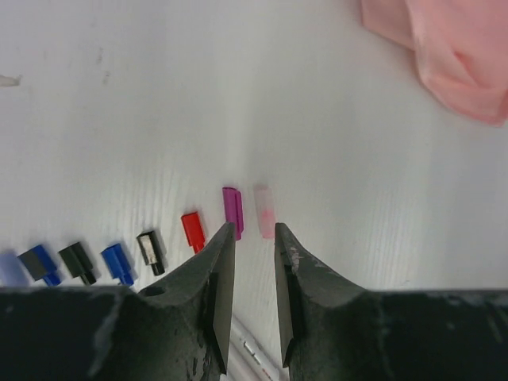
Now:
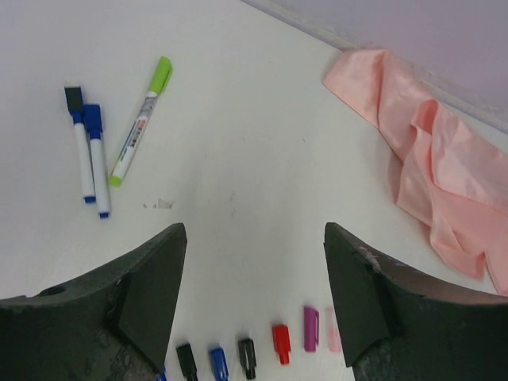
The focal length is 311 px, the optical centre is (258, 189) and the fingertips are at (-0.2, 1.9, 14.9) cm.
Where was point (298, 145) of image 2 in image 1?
out of view
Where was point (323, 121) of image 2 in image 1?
out of view
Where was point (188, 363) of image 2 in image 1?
[73, 262]
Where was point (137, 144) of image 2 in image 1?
out of view
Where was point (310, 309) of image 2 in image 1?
[227, 189]
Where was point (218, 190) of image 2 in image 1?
[78, 49]
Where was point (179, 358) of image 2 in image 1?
[64, 258]
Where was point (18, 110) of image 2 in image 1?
out of view
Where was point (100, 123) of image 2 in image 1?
out of view
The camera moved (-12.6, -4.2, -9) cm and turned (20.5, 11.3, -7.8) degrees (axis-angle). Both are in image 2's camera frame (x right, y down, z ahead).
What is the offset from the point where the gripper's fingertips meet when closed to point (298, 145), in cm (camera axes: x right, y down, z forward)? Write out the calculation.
In image 1: out of view, so can't triangulate
Depth by eye: about 35.3 cm
Right of the camera = (x - centre x) * depth / focal length = (298 - 258) * 35.3 / 311 = 4.5 cm
Down from the camera = (y - centre y) * depth / focal length = (145 - 189) * 35.3 / 311 = -5.0 cm
From the fingertips = (right, down, depth) - fingertips = (4.5, -5.0, 35.3) - (-0.2, 1.9, 14.9) = (4.7, -6.9, 20.4) cm
Between the fingers? no
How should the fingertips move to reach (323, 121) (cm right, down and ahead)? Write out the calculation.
In image 1: out of view, so can't triangulate
Depth by eye: about 37.2 cm
Right of the camera = (x - centre x) * depth / focal length = (323 - 258) * 37.2 / 311 = 7.8 cm
Down from the camera = (y - centre y) * depth / focal length = (121 - 189) * 37.2 / 311 = -8.1 cm
From the fingertips = (right, down, depth) - fingertips = (7.8, -8.1, 37.2) - (-0.2, 1.9, 14.9) = (8.0, -10.0, 22.3) cm
Between the fingers? no
